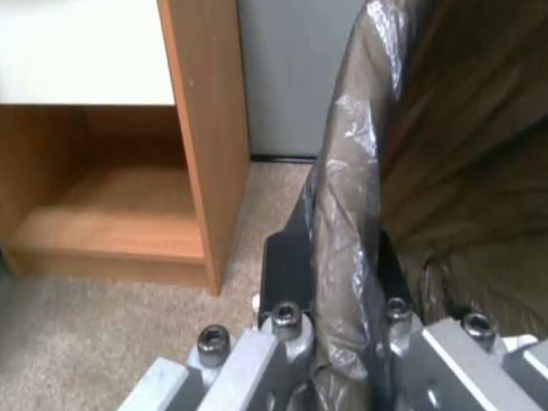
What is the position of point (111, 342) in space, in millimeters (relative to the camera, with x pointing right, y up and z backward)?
(-259, -165, -605)

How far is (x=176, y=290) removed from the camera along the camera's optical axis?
2.185 ft

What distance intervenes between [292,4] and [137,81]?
1.156ft

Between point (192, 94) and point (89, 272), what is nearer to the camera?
point (192, 94)

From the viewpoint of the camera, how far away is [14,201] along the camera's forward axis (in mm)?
679

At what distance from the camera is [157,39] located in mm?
447

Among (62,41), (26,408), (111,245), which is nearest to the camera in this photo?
(62,41)

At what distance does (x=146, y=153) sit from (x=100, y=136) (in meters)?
0.14

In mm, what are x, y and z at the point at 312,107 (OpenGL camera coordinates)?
(81, 156, -801)

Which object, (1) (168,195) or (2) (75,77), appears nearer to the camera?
(2) (75,77)

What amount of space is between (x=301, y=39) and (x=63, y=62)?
423mm

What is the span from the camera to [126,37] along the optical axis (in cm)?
45.2

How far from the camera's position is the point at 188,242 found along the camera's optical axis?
0.65 meters

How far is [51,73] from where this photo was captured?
1.607ft

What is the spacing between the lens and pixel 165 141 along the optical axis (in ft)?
2.80

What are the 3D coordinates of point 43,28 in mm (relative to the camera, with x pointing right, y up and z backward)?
(-278, 161, -463)

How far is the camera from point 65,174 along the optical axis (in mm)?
787

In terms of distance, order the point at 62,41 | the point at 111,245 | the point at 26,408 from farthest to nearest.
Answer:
the point at 111,245, the point at 26,408, the point at 62,41

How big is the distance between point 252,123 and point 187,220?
248mm

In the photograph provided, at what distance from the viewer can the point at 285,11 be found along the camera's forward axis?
0.72 m

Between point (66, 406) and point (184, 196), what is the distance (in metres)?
0.32

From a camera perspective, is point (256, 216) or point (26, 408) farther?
point (256, 216)

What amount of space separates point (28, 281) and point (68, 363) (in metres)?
0.19
